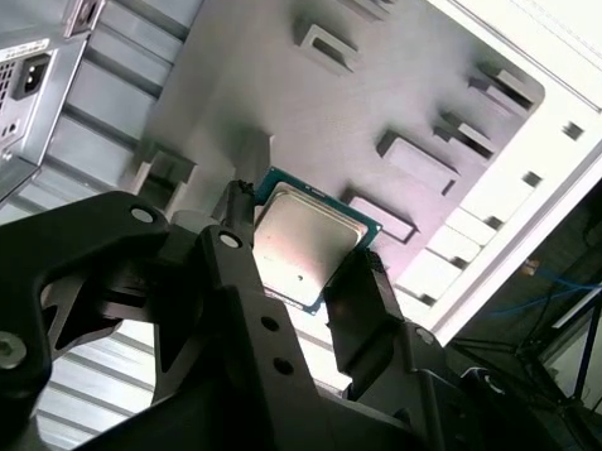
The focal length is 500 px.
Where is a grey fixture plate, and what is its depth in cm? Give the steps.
Location: (245, 75)
Endpoints: (187, 44), (476, 180)
Size in pixels = sqrt((476 - 187)**2 + (180 - 44)**2) = 319 px
Real size ~ 21.5 cm
Distance = focal length * real size / size in pixels = 500 * 21.5 / 319 = 33.7 cm
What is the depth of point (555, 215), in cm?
37.2
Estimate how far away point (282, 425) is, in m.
0.071
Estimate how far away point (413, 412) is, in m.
0.096
